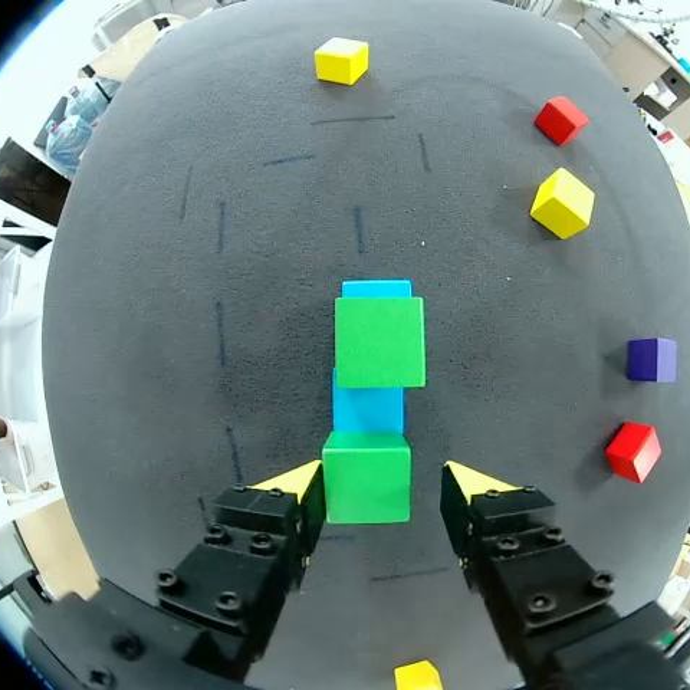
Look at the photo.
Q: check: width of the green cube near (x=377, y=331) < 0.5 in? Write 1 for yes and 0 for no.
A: 0
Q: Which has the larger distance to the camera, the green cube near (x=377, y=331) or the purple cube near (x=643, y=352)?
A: The purple cube
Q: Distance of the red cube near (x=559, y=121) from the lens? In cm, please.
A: 15.2 cm
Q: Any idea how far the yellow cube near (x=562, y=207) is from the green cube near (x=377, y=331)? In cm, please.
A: 14.1 cm
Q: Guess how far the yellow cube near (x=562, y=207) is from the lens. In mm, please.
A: 143 mm
